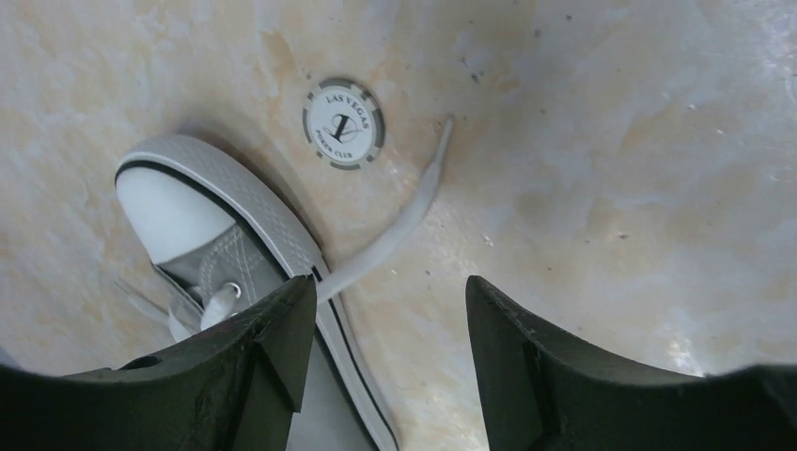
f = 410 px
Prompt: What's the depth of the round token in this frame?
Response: That's 17.5 centimetres.

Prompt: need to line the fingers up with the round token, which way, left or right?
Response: Hmm, left.

